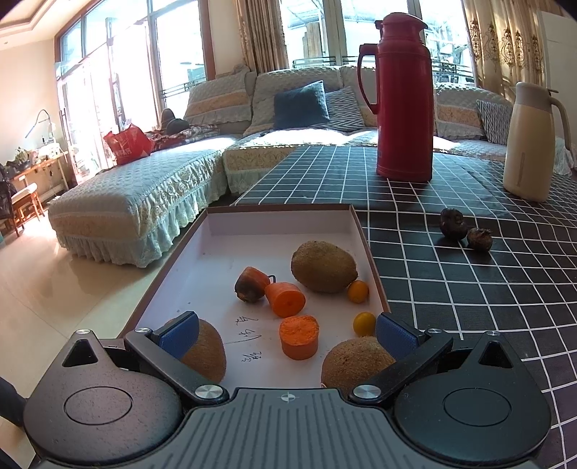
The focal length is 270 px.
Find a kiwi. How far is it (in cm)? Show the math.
Position in the image: (321, 266)
Opposite edges: (296, 250), (349, 283)
Apparent size = √((349 − 296)² + (283 − 250)²) = 62 px
Actual size ≈ 6.2 cm
Distance = focal length × actual size / apparent size = 270 × 6.2 / 62 = 27.0 cm
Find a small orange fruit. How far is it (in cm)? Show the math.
Position in the image: (357, 292)
Opposite edges: (358, 280), (358, 303)
Apparent size = 303 − 280 = 23 px
Actual size ≈ 2.3 cm
Distance = focal length × actual size / apparent size = 270 × 2.3 / 23 = 27.0 cm
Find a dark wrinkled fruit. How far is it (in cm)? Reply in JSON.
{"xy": [453, 227], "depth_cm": 33.7}
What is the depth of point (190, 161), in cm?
133.4
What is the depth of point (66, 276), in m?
1.180
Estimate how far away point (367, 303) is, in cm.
25.4
